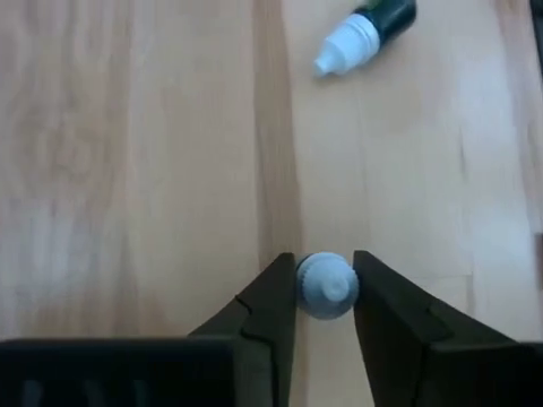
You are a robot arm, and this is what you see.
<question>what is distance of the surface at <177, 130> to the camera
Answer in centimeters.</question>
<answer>The depth is 13.1 centimeters.</answer>
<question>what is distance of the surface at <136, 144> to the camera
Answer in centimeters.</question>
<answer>The depth is 12.7 centimeters.</answer>
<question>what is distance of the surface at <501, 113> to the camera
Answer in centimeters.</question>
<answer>The depth is 16.2 centimeters.</answer>
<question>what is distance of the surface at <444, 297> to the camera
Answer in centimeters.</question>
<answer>The depth is 14.1 centimeters.</answer>
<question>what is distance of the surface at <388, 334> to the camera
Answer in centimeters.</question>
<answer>The depth is 7.5 centimeters.</answer>
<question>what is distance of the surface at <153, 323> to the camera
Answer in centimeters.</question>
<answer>The depth is 11.9 centimeters.</answer>
